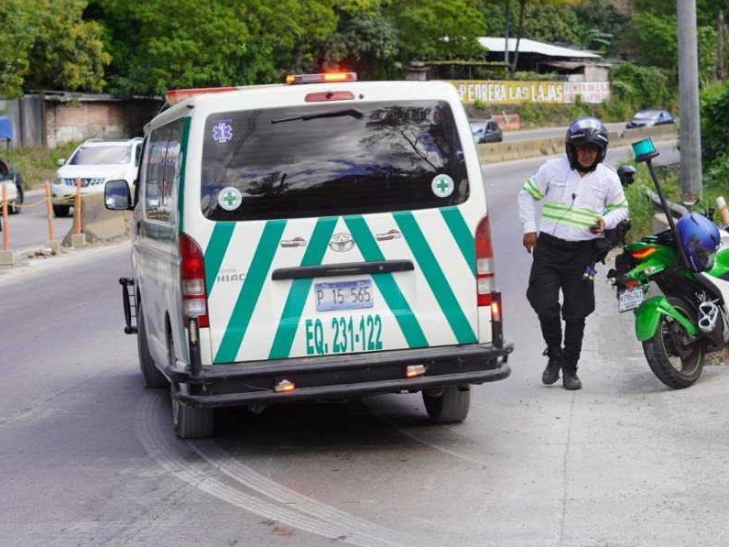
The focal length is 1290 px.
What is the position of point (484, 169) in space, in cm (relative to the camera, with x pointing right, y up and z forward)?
(412, 357, 4420)

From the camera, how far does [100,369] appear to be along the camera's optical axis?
11.0 meters

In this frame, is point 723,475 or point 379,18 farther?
point 379,18

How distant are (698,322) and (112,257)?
1333 cm

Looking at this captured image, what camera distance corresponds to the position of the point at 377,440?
25.9 feet

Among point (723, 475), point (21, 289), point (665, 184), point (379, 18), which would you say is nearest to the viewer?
point (723, 475)

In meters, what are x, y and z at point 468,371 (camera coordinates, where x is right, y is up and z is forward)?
(0.59, -0.56, 7.34)

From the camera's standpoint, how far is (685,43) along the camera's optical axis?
1656 centimetres

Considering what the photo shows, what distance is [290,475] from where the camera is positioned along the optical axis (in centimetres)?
704

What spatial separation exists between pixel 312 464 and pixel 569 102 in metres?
71.5

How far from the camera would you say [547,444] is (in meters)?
7.61

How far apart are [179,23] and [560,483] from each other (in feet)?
152

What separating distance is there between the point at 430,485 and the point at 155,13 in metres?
46.4

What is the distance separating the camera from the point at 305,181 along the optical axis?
23.6 feet

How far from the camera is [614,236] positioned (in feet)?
30.0

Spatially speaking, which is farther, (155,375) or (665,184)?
(665,184)

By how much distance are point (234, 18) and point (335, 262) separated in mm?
45588

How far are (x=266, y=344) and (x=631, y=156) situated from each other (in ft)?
78.1

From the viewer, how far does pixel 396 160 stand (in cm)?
729

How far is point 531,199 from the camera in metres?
9.36

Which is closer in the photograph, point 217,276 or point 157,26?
point 217,276

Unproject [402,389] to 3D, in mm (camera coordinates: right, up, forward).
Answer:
(214, -653, 7260)

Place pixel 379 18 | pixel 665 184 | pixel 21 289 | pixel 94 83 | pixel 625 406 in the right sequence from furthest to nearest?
1. pixel 379 18
2. pixel 94 83
3. pixel 665 184
4. pixel 21 289
5. pixel 625 406
